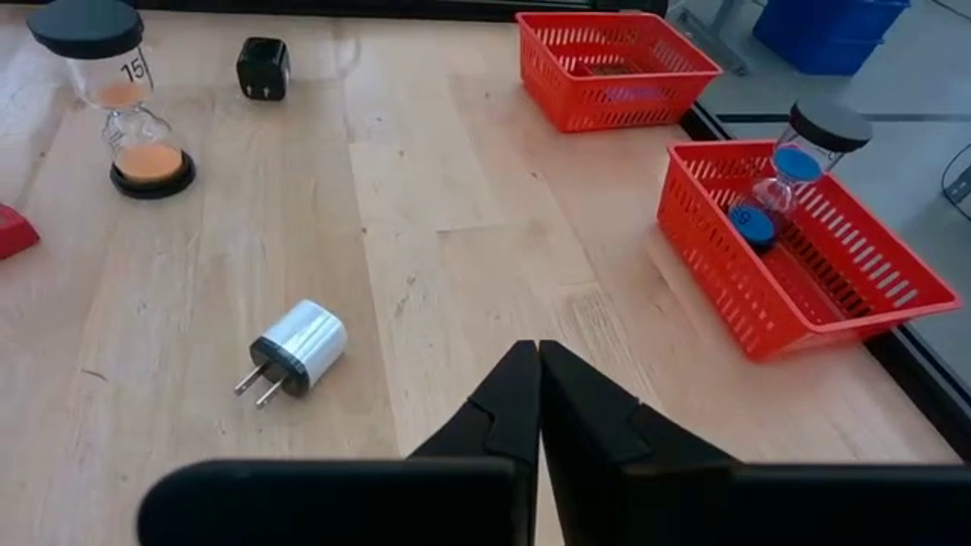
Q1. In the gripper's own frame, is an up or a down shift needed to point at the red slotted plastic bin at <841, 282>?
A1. down

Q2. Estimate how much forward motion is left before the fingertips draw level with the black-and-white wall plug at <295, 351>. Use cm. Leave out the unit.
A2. 10

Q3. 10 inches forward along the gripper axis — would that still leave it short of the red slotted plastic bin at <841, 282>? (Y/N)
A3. N

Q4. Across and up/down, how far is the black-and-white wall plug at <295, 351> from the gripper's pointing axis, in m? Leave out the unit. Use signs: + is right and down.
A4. [-0.10, 0.05]

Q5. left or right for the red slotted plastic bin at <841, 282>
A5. right

